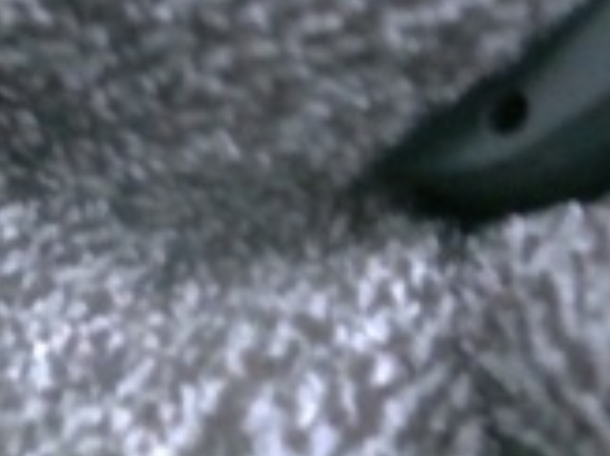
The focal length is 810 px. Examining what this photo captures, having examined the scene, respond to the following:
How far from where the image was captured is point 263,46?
0.176 feet

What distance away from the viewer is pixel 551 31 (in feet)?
0.18

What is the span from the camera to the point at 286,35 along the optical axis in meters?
0.06

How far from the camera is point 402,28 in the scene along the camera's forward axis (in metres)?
0.06

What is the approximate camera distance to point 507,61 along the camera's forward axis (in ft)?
0.18
